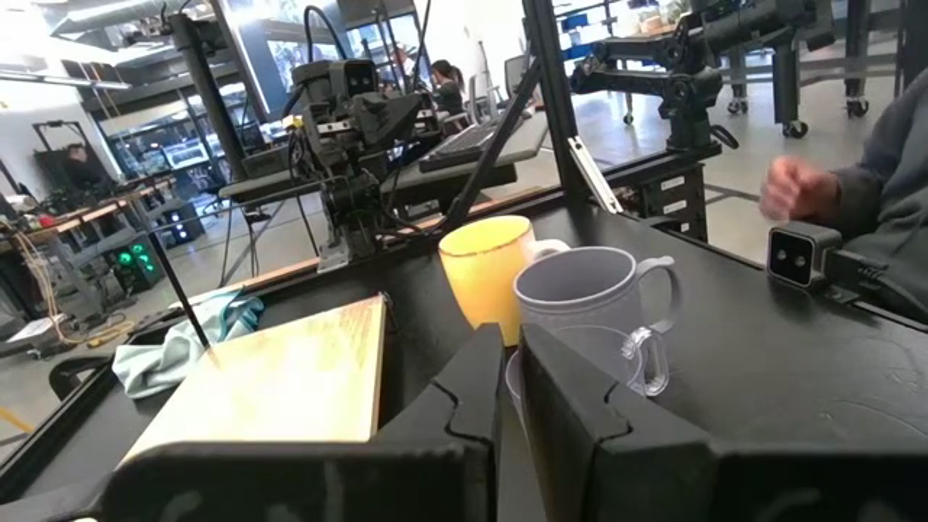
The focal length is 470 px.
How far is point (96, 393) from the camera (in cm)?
56.5
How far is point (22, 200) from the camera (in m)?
3.601
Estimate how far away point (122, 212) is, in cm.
433.1
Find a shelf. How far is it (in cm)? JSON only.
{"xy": [276, 379], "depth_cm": 41.3}
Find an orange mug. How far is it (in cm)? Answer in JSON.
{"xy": [486, 268], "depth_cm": 39.2}
